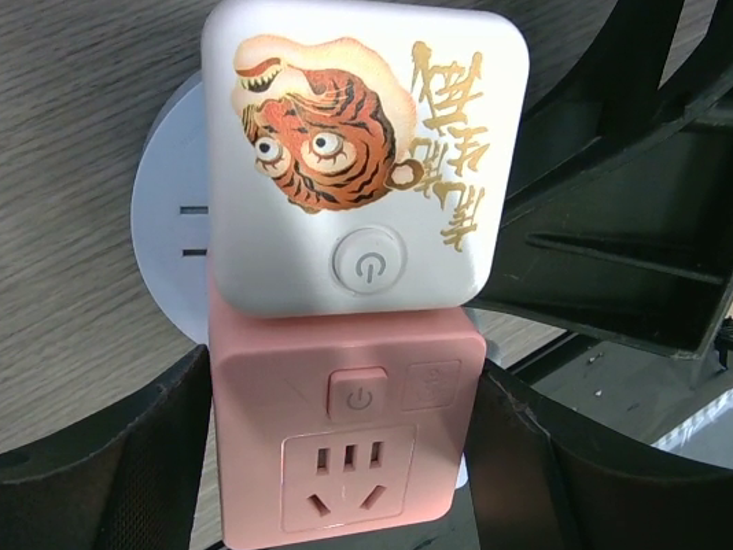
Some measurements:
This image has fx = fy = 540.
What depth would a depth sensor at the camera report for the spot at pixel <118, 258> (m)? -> 0.172 metres
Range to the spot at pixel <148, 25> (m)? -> 0.154 metres
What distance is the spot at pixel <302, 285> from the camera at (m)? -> 0.098 metres
